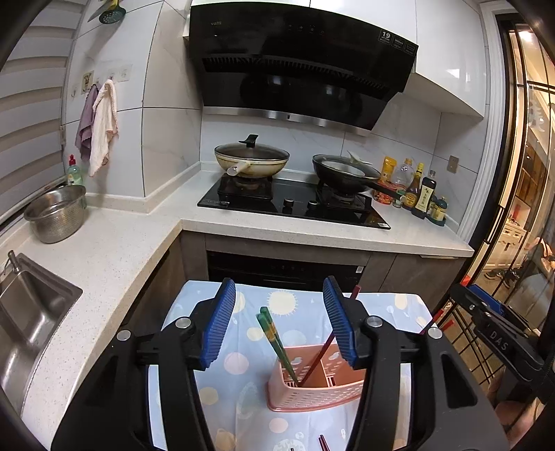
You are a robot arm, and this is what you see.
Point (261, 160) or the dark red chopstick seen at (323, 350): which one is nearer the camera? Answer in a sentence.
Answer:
Of the two, point (261, 160) and the dark red chopstick seen at (323, 350), the one nearest the camera is the dark red chopstick seen at (323, 350).
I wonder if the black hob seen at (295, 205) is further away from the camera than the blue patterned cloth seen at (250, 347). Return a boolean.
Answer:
true
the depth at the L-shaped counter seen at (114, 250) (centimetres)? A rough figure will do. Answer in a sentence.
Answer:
Relative to the camera, the L-shaped counter seen at (114, 250) sits at a depth of 44 cm.
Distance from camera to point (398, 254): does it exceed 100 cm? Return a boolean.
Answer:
false
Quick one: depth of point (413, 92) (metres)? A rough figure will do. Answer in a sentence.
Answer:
Seen from the camera, point (413, 92) lies at a depth of 0.82 m.
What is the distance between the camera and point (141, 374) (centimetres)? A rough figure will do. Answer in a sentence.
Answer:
Point (141, 374) has a depth from the camera of 5 cm.
